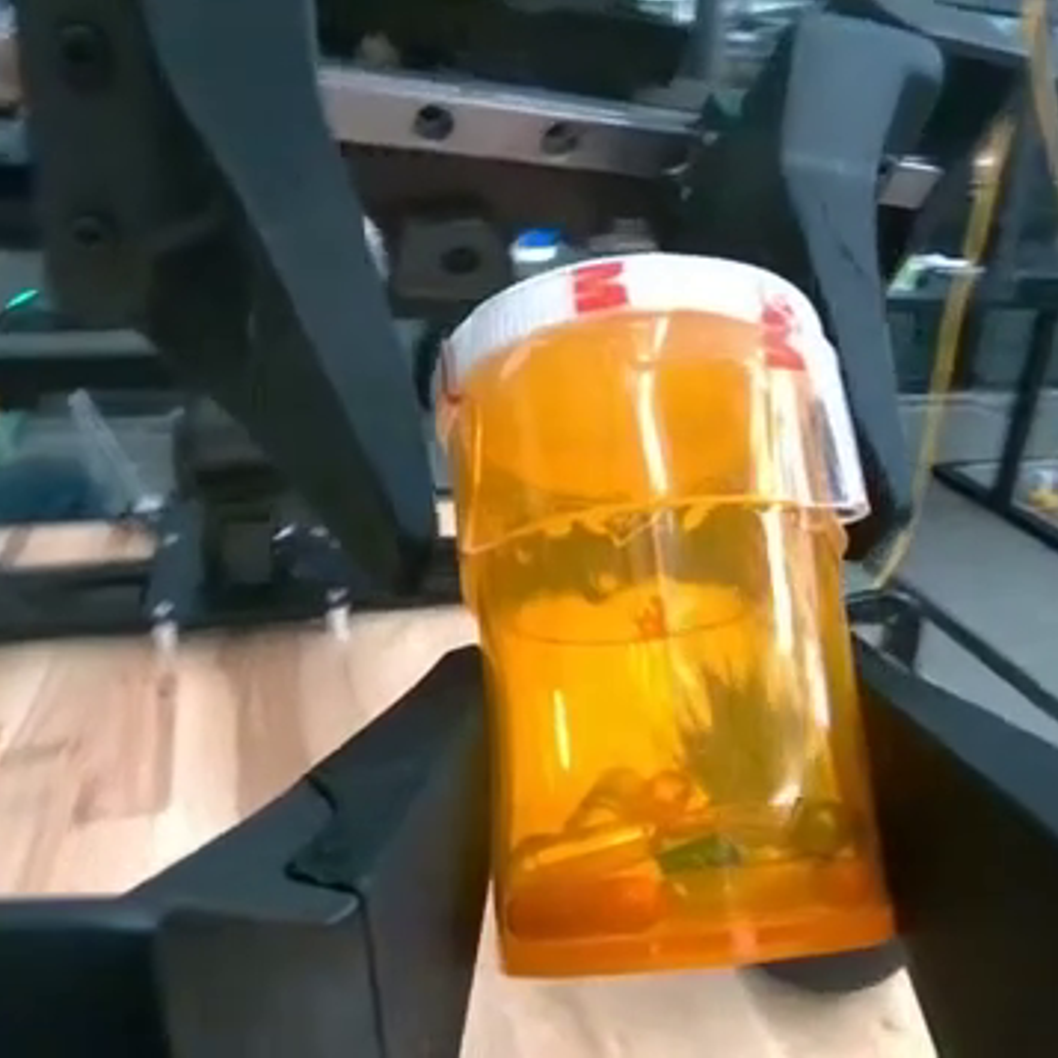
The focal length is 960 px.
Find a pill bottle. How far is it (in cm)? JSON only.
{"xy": [647, 437], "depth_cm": 9.2}
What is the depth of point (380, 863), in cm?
6.3
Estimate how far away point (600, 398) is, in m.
0.09
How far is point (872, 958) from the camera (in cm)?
37.0
